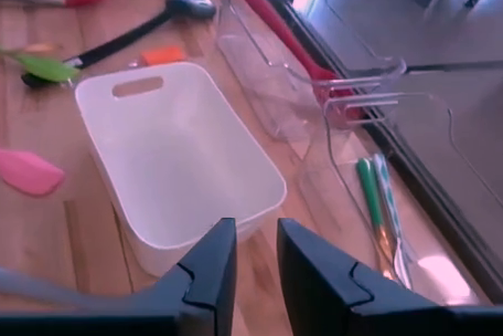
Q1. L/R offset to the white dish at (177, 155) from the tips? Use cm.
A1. 7.1 to the left

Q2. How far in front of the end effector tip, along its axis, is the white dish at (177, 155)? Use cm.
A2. 30.0

